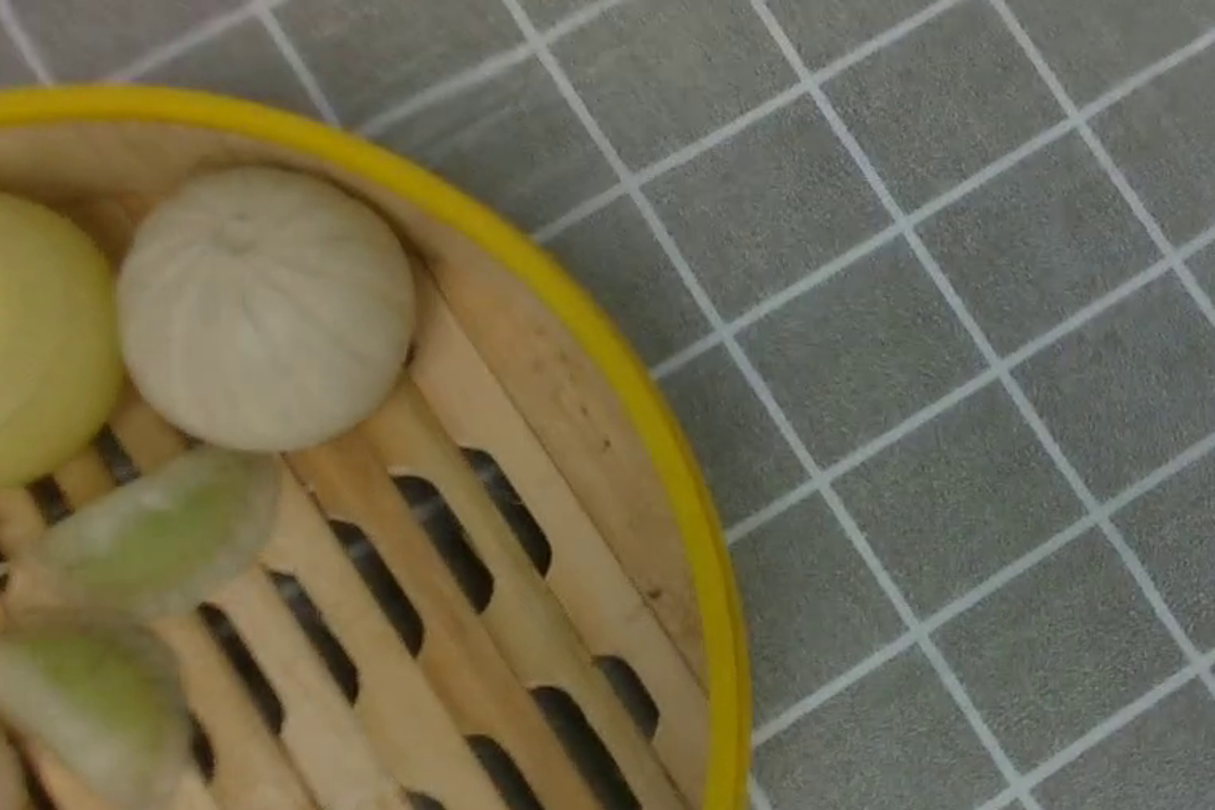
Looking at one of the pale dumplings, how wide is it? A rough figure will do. Approx. 1 inch.
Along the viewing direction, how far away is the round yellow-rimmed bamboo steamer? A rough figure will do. Approx. 11 inches.
